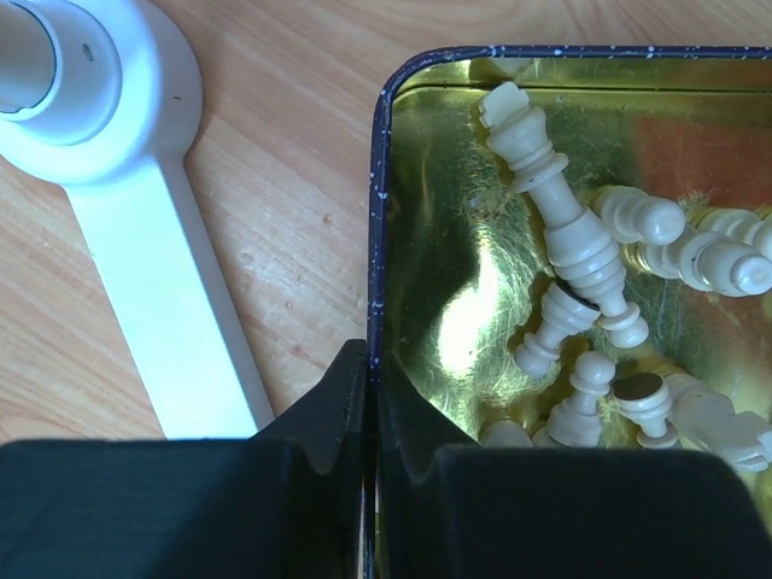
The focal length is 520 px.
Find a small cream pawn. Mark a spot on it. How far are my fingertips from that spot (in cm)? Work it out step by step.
Where the fingertips would meet: pixel (370, 359), depth ~ 14.9 cm
Small cream pawn: pixel (643, 217), depth ~ 13.8 cm
Forward = object depth - fingertip depth = 13.8 - 14.9 = -1.1 cm
Right of the fingertips ~ 7.3 cm
Down from the fingertips ~ -3.9 cm
Straight-line distance = sqrt(forward**2 + right**2 + down**2) = sqrt((-1.1)**2 + 7.3**2 + (-3.9)**2) = 8.3 cm
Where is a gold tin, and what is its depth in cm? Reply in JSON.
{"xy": [731, 127], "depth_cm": 15.0}
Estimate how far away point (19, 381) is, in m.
0.181
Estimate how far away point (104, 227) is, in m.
0.149
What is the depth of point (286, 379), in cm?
17.8
